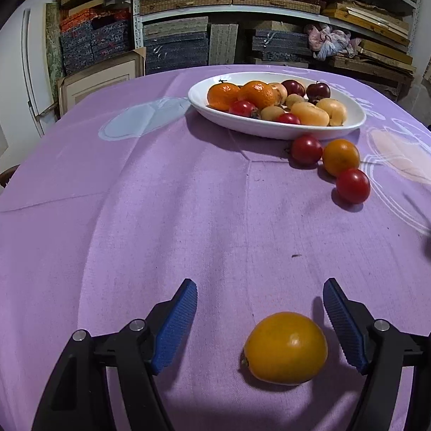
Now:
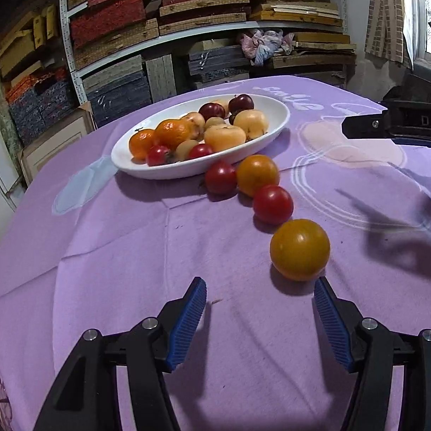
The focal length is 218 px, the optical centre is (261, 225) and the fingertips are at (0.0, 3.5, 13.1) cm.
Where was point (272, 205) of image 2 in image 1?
[354, 185]
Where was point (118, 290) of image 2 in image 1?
[186, 225]
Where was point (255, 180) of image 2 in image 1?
[341, 161]
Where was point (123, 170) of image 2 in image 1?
[202, 112]
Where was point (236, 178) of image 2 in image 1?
[322, 154]
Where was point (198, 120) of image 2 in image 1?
[282, 92]
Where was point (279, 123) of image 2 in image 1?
[358, 120]
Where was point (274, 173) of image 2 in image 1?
[358, 160]
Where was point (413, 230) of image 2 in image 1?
out of view
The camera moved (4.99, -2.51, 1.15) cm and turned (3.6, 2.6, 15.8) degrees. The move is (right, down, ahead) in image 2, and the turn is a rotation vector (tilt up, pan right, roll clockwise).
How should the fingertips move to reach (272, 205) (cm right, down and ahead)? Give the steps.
Match in image 1: (354, 185)
Lens distortion: too large to triangulate
Estimated depth: about 15.0 cm
Right of the camera = (x - centre x) * depth / focal length = (272 - 261) * 15.0 / 218 = 0.8 cm
Down from the camera = (y - centre y) * depth / focal length = (205 - 225) * 15.0 / 218 = -1.4 cm
From the fingertips = (right, down, depth) - fingertips = (0.8, -1.4, 15.0) - (0.0, 3.5, 13.1) = (0.8, -4.9, 1.9) cm
Between the fingers? no
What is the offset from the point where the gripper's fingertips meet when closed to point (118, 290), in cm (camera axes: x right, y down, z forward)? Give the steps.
Match in image 1: (186, 225)
Lens distortion: too large to triangulate
Estimated depth: about 13.2 cm
Right of the camera: about -10.7 cm
Down from the camera: about 4.9 cm
From the fingertips = (right, down, depth) - fingertips = (-10.7, 4.9, 13.2) - (0.0, 3.5, 13.1) = (-10.7, 1.4, 0.1) cm
Between the fingers? no
